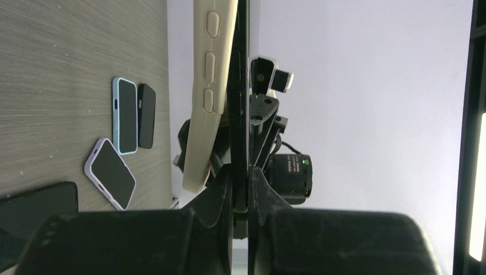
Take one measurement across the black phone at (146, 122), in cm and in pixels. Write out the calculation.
True size ~ 15.3 cm
Endpoints: (146, 84), (146, 148)
Size in the image = 148 - 84 = 64 px
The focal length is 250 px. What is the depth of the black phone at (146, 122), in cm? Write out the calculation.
Depth = focal length * true size / size in the image = 250 * 15.3 / 64 = 59.8 cm
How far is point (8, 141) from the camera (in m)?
0.28
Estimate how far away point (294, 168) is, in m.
0.30
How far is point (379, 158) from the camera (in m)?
0.80
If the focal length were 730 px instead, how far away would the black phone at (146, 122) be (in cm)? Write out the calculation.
Depth = focal length * true size / size in the image = 730 * 15.3 / 64 = 174.5 cm
